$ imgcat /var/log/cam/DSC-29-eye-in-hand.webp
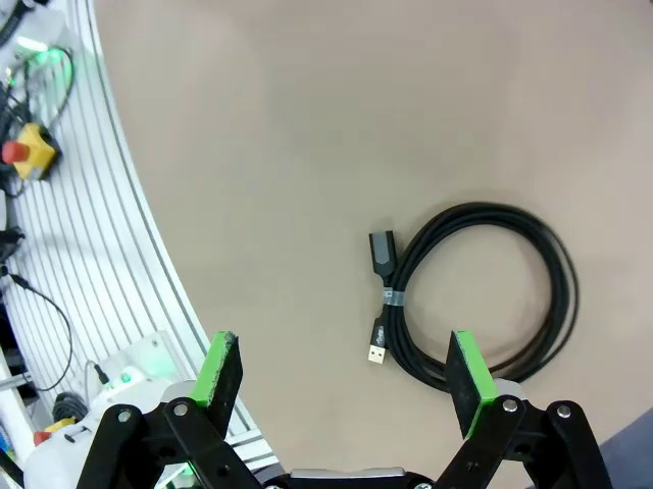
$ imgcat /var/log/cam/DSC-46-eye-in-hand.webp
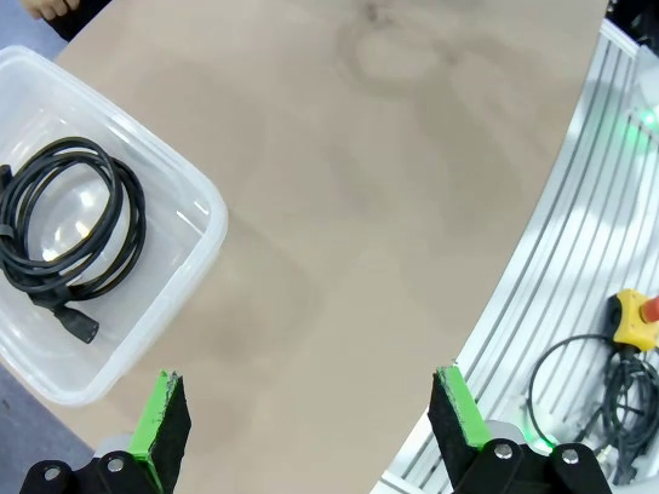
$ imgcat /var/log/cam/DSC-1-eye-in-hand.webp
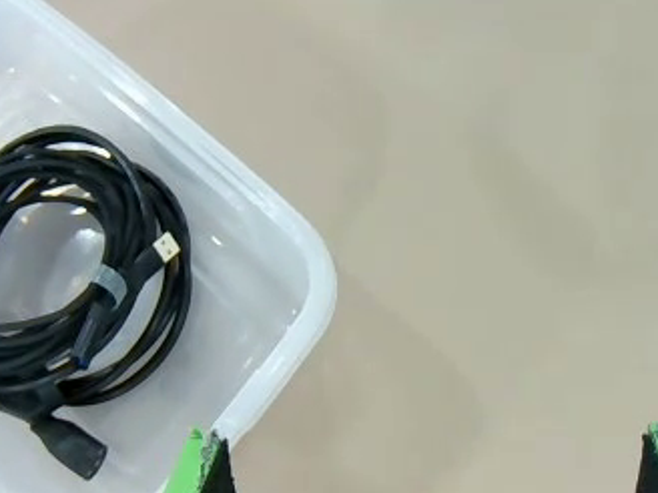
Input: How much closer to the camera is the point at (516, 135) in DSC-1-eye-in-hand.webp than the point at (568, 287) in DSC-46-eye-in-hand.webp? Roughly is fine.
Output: 16 cm
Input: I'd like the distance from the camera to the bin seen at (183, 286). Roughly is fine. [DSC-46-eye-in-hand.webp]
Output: 29 cm
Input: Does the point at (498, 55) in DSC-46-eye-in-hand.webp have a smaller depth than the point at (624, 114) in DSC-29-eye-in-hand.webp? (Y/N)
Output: N
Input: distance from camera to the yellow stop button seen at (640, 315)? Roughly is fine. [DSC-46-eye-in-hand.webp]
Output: 53 cm
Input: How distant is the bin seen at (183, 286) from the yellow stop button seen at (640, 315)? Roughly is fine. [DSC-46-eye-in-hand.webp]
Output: 62 cm
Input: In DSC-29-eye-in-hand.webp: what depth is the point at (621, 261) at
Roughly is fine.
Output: 24 cm
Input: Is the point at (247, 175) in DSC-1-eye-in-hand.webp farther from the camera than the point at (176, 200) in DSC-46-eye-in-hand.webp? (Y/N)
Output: N
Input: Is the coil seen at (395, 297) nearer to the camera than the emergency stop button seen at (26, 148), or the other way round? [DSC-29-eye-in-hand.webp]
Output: the coil
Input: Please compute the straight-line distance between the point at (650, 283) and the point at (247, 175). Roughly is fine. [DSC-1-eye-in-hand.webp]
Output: 25 cm
